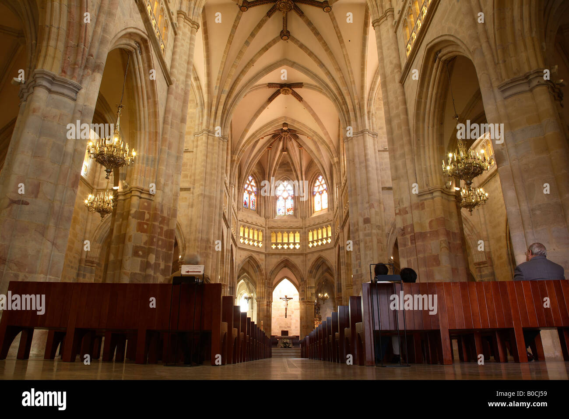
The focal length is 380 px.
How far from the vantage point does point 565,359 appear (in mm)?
4867

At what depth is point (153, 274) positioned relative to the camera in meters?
9.37

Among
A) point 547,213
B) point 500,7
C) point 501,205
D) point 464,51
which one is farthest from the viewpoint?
point 501,205

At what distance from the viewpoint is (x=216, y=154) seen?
18.6 m

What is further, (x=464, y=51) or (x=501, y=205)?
(x=501, y=205)

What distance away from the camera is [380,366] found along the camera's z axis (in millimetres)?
4508

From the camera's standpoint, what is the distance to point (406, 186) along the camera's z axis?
10.4m

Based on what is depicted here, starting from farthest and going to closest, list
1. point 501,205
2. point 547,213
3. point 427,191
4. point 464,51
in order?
1. point 501,205
2. point 427,191
3. point 464,51
4. point 547,213

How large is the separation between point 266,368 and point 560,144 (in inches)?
222

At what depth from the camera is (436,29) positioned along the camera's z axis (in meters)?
9.32

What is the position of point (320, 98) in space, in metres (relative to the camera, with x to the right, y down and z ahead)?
(2.25, -6.99, 23.89)

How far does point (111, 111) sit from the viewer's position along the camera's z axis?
12.0 metres

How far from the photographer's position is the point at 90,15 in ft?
22.9

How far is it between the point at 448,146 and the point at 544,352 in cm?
749

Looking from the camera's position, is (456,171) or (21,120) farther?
(456,171)

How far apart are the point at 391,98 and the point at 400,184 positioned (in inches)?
110

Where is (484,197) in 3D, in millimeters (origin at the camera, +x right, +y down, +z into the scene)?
(6186, -359, 11742)

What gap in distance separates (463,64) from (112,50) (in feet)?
31.2

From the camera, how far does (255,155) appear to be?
2934 centimetres

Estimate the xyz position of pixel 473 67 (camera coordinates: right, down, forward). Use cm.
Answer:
(535, -402, 1073)

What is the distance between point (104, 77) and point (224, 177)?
888cm

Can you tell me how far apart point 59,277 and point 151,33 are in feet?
22.4
